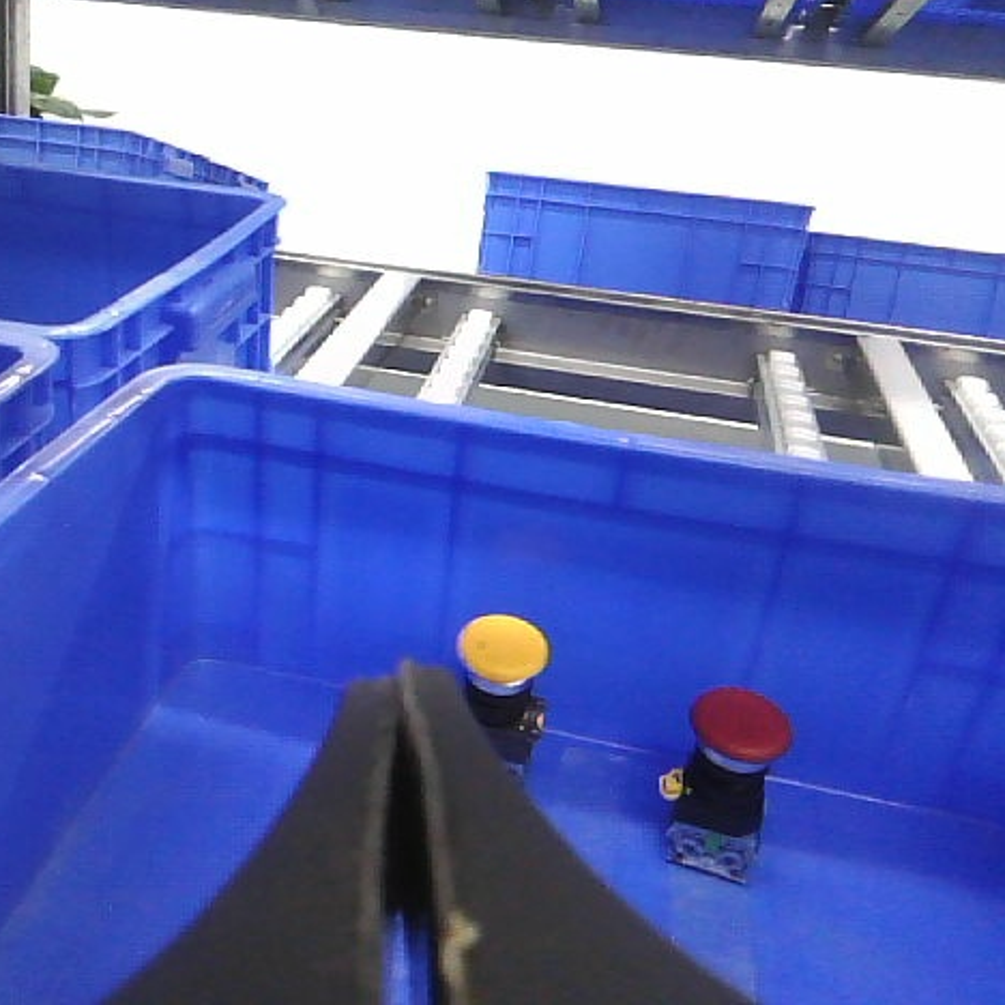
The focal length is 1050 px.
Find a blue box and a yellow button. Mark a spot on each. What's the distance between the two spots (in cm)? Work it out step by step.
Blue box: at (550, 230), depth ≈ 113.7 cm
Yellow button: at (503, 649), depth ≈ 42.1 cm
Offset across the image ≈ 35.1 cm
Depth offset = 113.7 − 42.1 = 71.6 cm
Straight-line distance = √(offset across the image² + depth offset²) = √(35.1² + 71.6²) = 79.7 cm
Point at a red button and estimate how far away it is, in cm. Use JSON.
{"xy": [737, 720], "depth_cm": 39.7}
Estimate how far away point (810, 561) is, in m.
0.416
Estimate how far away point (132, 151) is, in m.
1.226
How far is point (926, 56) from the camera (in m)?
1.308
